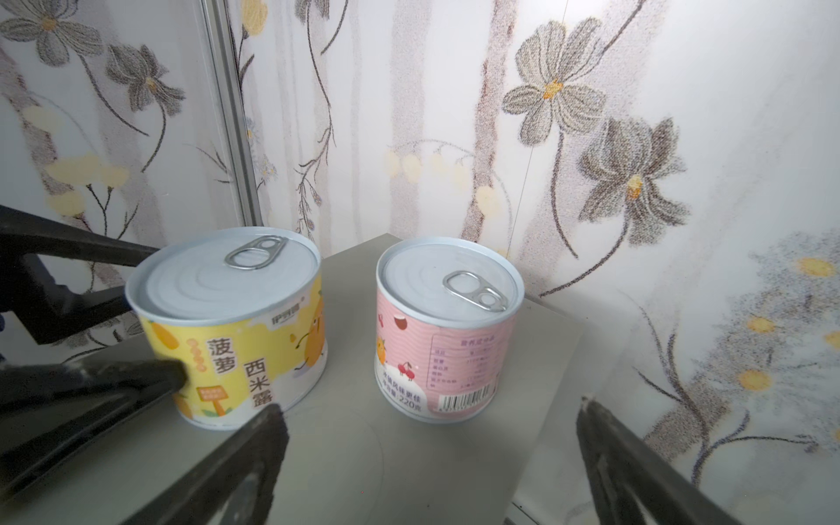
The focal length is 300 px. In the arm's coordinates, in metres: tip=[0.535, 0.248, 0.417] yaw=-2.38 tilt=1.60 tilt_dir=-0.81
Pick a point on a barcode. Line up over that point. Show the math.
Barcode: at (450, 403)
Where the gripper would land: (414, 516)
Error right in the image ≈ 0.015 m
Error up in the image ≈ 0.038 m
Image right, in the arm's axes = (cos(yaw), sin(yaw)) = (cos(-2.38), sin(-2.38)) = (-0.724, -0.690)
Image up, in the arm's axes = (-sin(yaw), cos(yaw)) = (0.690, -0.724)
Move = error right * image right + error up * image up = 0.015 * (-0.724, -0.690) + 0.038 * (0.690, -0.724) = (0.015, -0.038) m
Target = tip + move = (0.535, 0.248) + (0.015, -0.038) = (0.550, 0.210) m
Distance to move = sqrt(0.015^2 + (-0.038)^2) = 0.041 m
Lined up to begin with (within 0.02 m)? 0.041 >= 0.02, so no
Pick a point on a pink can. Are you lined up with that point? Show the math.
Pink can: at (450, 294)
Where the gripper would land: (414, 516)
Error right in the image ≈ 0.010 m
Error up in the image ≈ 0.055 m
Image right, in the arm's axes = (cos(yaw), sin(yaw)) = (cos(-2.38), sin(-2.38)) = (-0.724, -0.690)
Image up, in the arm's axes = (-sin(yaw), cos(yaw)) = (0.690, -0.724)
Move = error right * image right + error up * image up = 0.010 * (-0.724, -0.690) + 0.055 * (0.690, -0.724) = (0.031, -0.047) m
Target = tip + move = (0.535, 0.248) + (0.031, -0.047) = (0.566, 0.201) m
Distance to move = sqrt(0.031^2 + (-0.047)^2) = 0.056 m
Lined up (within 0.02 m)? 0.056 >= 0.02, so no
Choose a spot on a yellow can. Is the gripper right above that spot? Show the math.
Yellow can: at (225, 298)
Where the gripper would land: (414, 516)
Error right in the image ≈ -0.084 m
Error up in the image ≈ 0.039 m
Image right, in the arm's axes = (cos(yaw), sin(yaw)) = (cos(-2.38), sin(-2.38)) = (-0.724, -0.690)
Image up, in the arm's axes = (-sin(yaw), cos(yaw)) = (0.690, -0.724)
Move = error right * image right + error up * image up = -0.084 * (-0.724, -0.690) + 0.039 * (0.690, -0.724) = (0.088, 0.030) m
Target = tip + move = (0.535, 0.248) + (0.088, 0.030) = (0.623, 0.278) m
Distance to move = sqrt(0.088^2 + 0.030^2) = 0.093 m
Lined up (within 0.02 m)? 0.093 >= 0.02, so no
